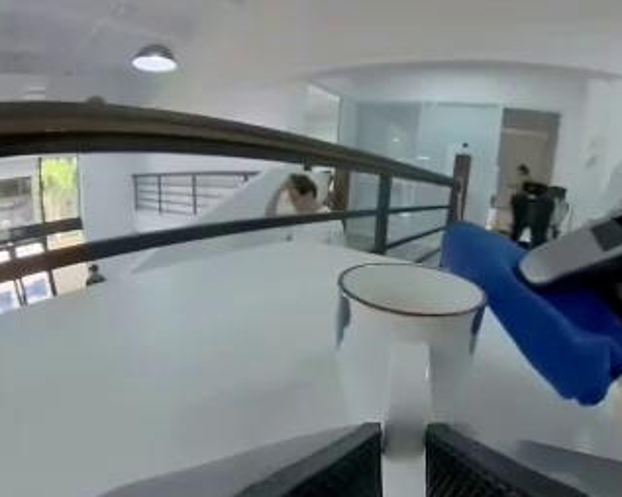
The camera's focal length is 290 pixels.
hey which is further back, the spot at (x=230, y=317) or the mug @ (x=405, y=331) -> That's the spot at (x=230, y=317).
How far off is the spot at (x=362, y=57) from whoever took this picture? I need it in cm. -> About 304.8 centimeters from the camera.
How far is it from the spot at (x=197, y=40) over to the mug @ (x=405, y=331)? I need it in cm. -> They're about 598.4 centimeters apart.
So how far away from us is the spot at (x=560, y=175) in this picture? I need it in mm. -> Approximately 3228 millimeters.
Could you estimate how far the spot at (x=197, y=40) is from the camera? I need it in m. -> The depth is 4.572 meters.
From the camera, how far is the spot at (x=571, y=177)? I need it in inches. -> Close to 119.9 inches.
